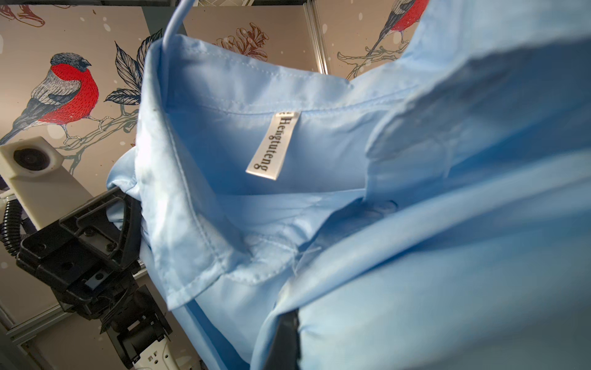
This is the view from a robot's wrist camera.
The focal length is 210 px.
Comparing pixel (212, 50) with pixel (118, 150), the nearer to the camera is pixel (212, 50).
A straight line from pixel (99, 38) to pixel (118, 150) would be 28.1 centimetres long.
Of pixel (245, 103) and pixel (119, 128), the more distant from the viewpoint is pixel (119, 128).
